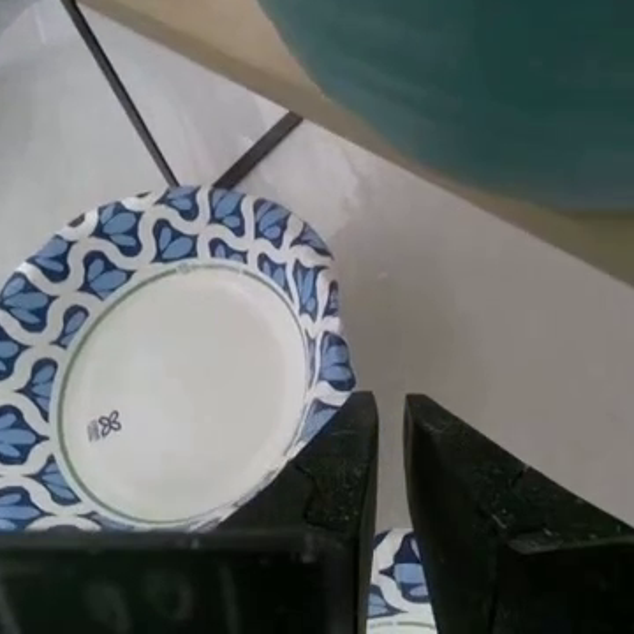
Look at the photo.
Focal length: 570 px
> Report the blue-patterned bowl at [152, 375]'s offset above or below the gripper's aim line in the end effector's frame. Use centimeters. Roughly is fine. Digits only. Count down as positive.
7
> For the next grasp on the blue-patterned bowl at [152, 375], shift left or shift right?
left
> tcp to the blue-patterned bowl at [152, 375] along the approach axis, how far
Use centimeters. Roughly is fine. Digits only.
16
